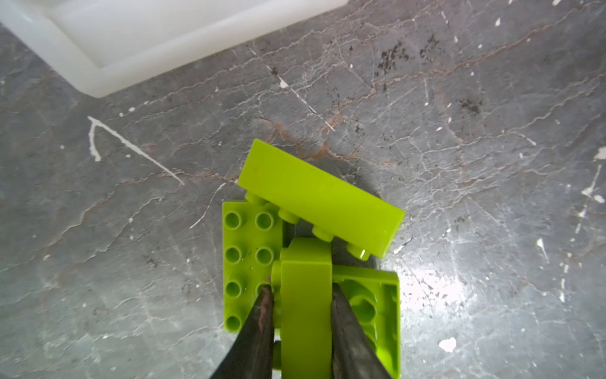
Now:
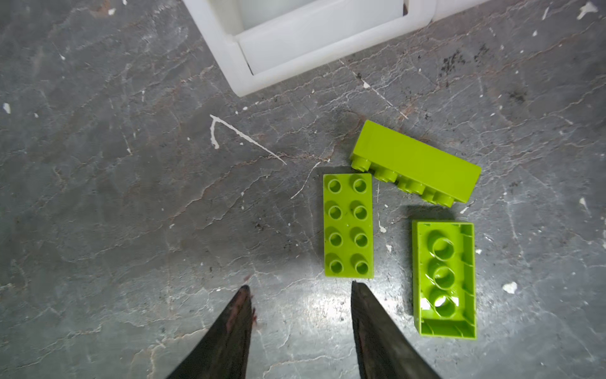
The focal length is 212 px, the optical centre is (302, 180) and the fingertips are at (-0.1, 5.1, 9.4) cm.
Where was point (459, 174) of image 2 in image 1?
[373, 220]
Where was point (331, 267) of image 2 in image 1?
[227, 323]
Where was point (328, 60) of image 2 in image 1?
[213, 49]
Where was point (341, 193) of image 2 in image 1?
[240, 230]
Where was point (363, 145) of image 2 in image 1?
[248, 175]
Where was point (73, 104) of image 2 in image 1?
out of view
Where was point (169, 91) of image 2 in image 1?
[35, 82]
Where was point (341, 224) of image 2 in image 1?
[239, 269]
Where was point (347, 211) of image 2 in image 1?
[247, 252]
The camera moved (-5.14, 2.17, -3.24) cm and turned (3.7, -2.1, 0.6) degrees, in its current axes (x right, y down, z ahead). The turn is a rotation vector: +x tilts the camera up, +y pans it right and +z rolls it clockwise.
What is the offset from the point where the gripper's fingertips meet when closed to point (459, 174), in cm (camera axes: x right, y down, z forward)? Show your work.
In image 1: (373, 220)
Lens distortion: small
With the camera's turn undone = (373, 220) rotated by (-3.7, 2.1, -0.6) degrees = (383, 234)
Parallax in x = 383 - 459 = -76 px
Pixels from centre = 383 - 302 = 81 px
Depth = (focal length · move right - pixels from centre · move ahead) / parallax = (212 · (-5.14) - 81 · (-3.24)) / (-76) = (-1089.68 - (-262.44)) / (-76) = -827.24 / (-76) = 10.9 cm
Right of the camera = (x - centre x) · depth / focal length = (459 - 302) · 10.9 / 212 = 8.1 cm
Down from the camera = (y - centre y) · depth / focal length = (174 - 180) · 10.9 / 212 = -0.3 cm
From the fingertips = (right, down, depth) - fingertips = (8.1, -0.3, 10.9) - (-0.1, 5.1, 9.4) = (8.2, -5.4, 1.5) cm
Would closing now pinch that exact spot? no
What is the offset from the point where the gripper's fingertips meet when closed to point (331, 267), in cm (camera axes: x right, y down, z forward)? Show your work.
In image 1: (227, 323)
Lens distortion: small
With the camera's turn undone = (227, 323) rotated by (-3.7, 2.1, -0.6) degrees = (234, 343)
Parallax in x = 234 - 331 = -97 px
Pixels from centre = 234 - 302 = -68 px
Depth = (focal length · move right - pixels from centre · move ahead) / parallax = (212 · (-5.14) - (-68) · (-3.24)) / (-97) = (-1089.68 - 220.32) / (-97) = -1310 / (-97) = 13.5 cm
Right of the camera ≈ 1.8 cm
Down from the camera ≈ 5.2 cm
From the fingertips = (right, down, depth) - fingertips = (1.8, 5.2, 13.5) - (-0.1, 5.1, 9.4) = (1.9, 0.1, 4.1) cm
Would closing now pinch that exact spot? no
